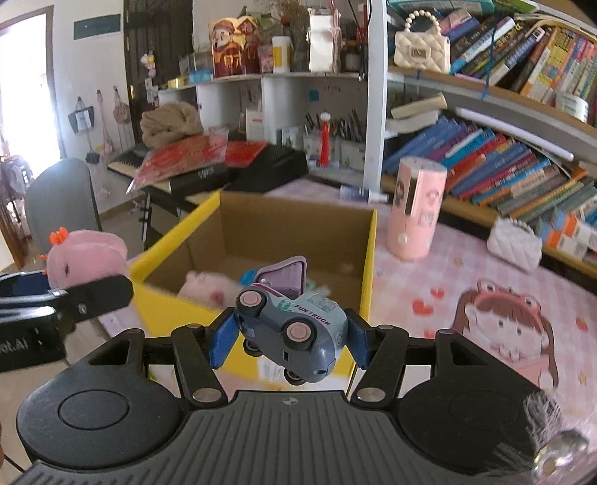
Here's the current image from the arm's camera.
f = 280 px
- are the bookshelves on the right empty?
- no, they're packed with books.
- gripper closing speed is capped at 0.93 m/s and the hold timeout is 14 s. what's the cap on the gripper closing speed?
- 0.93 m/s
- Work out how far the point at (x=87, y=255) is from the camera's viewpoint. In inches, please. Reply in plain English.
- It's about 4.9 inches away.
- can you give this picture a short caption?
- a gripper holds a small toy car over a yellow-edged box on a pink patterned table.
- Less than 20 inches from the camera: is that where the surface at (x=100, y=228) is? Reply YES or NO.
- NO.
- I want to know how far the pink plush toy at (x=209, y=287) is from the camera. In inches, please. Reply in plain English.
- I'd estimate 10.7 inches.
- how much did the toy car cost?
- the photo can't tell you what the toy car cost.
